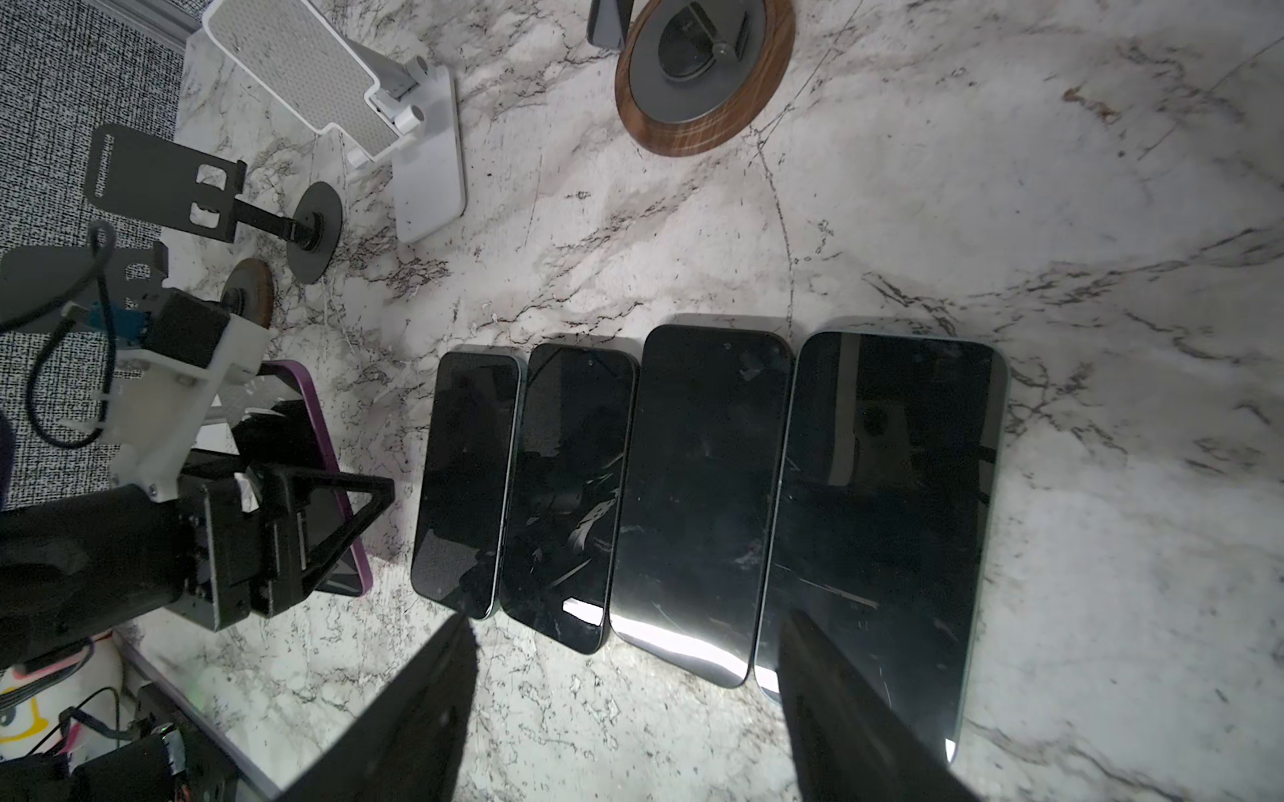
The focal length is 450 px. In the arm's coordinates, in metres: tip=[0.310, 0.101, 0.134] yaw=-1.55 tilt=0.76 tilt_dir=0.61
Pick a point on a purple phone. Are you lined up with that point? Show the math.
Purple phone: at (315, 416)
Going straight down, the gripper lands at: (741, 543)
Error right in the picture ~ -0.223 m
Error up in the picture ~ 0.057 m
Picture right, in the arm's axes = (cos(yaw), sin(yaw)) = (cos(-1.55), sin(-1.55)) = (0.021, -1.000)
Picture up, in the arm's axes = (-sin(yaw), cos(yaw)) = (1.000, 0.021)
Move = error right * picture right + error up * picture up = -0.223 * (0.021, -1.000) + 0.057 * (1.000, 0.021) = (0.052, 0.224) m
New position = tip + move = (0.310, 0.101) + (0.052, 0.224) = (0.362, 0.325) m
Distance to move = sqrt(0.052**2 + 0.224**2) = 0.230 m
Lined up (within 0.02 m)? 0.230 >= 0.02, so no
